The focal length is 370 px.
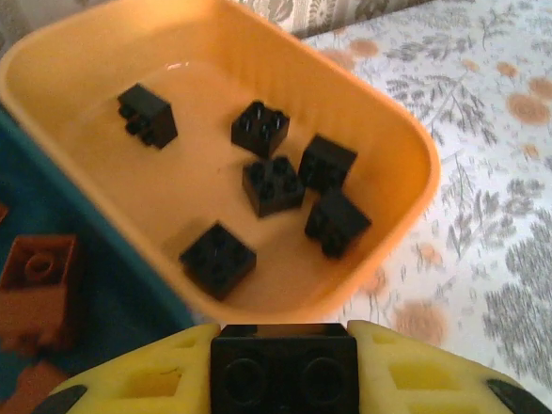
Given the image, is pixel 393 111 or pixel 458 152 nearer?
pixel 393 111

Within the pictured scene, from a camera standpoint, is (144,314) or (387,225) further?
(387,225)

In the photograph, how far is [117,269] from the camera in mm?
177

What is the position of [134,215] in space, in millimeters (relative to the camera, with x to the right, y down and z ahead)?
(-90, 6, 233)

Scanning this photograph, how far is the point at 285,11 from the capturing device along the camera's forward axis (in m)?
0.342

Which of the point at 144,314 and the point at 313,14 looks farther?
the point at 313,14

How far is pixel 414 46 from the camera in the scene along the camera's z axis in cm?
36.4

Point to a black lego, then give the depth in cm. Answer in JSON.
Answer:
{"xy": [286, 373], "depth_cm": 7.2}

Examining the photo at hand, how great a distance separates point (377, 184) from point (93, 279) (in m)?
0.185

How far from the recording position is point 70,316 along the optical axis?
180mm

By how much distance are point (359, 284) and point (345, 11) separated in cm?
32.9

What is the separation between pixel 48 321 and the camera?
167mm

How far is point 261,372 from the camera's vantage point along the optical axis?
0.071m

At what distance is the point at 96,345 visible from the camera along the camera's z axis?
191 millimetres

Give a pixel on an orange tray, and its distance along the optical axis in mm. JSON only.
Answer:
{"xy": [387, 142], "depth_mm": 226}

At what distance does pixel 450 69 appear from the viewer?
350 millimetres

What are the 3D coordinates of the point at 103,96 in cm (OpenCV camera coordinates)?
(-12.9, -8.3, 27.3)

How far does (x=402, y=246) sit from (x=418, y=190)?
0.194 feet

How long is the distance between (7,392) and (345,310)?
17.9cm
